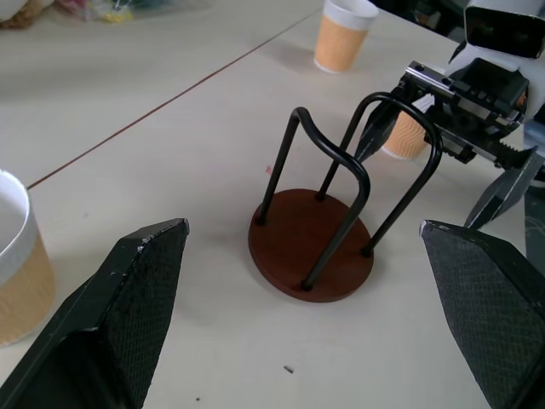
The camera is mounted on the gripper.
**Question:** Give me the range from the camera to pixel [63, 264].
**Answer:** 0.215 m

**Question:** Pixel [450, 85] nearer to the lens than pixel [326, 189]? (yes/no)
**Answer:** yes

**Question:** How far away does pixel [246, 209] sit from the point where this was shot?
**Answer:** 0.275 m

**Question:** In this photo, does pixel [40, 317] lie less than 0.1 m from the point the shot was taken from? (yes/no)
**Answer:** no

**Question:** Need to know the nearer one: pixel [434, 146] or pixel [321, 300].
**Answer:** pixel [434, 146]

